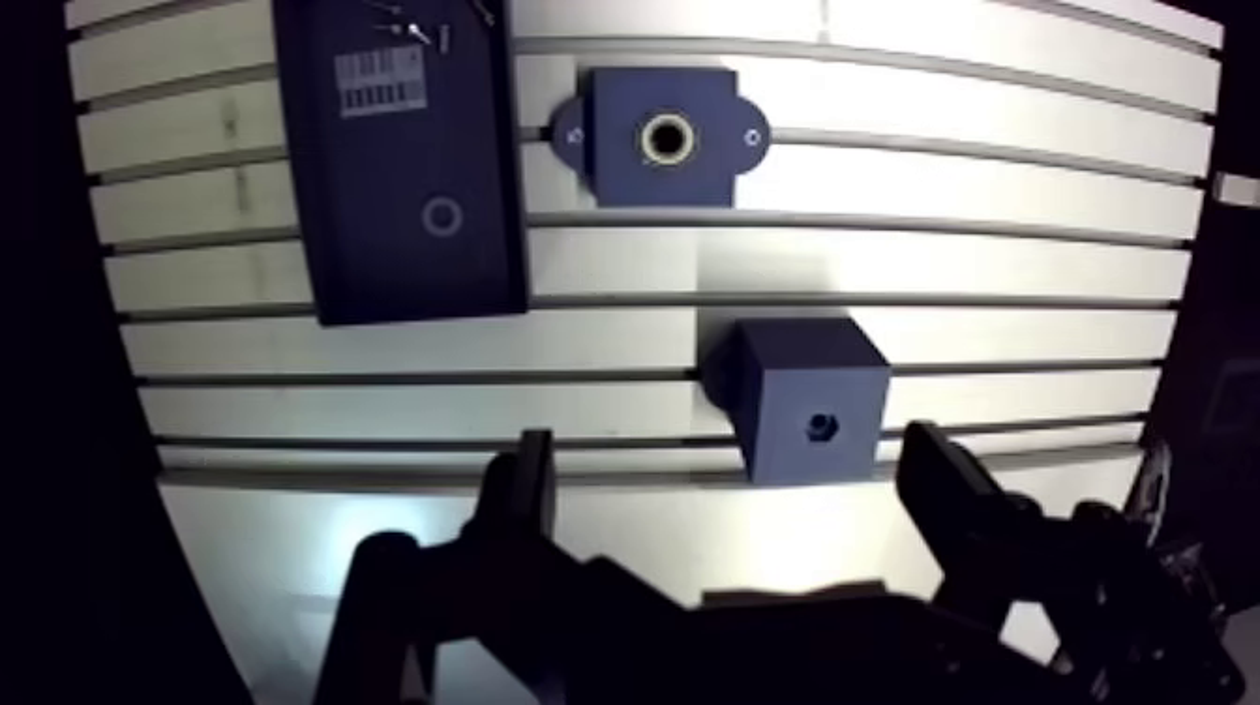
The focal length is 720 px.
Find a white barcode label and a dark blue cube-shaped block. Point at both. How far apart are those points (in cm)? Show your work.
White barcode label: pixel (379, 79), depth ≈ 35.9 cm
Dark blue cube-shaped block: pixel (810, 398), depth ≈ 37.9 cm
Gap in the image plane ≈ 29.2 cm
Depth gap = 37.9 − 35.9 = 2.0 cm
Straight-line distance = √(gap in the image plane² + depth gap²) = √(29.2² + 2.0²) = 29.3 cm
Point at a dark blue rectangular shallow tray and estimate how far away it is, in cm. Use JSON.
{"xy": [404, 158], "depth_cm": 38.0}
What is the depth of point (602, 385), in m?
0.452
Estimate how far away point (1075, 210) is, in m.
0.401
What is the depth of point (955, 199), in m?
0.400
